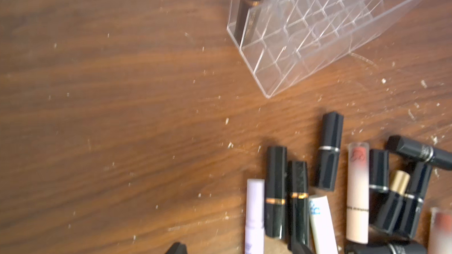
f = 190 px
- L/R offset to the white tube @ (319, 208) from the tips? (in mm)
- right: 78mm
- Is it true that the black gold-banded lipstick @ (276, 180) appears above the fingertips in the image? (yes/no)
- yes
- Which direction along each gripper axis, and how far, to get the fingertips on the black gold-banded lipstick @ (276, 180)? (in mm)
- right: 36mm, then down: 26mm, then forward: 82mm
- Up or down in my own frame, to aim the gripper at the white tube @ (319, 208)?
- down
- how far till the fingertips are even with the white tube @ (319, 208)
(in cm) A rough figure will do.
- 7cm
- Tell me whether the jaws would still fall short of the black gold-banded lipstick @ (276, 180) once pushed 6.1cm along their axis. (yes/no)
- yes
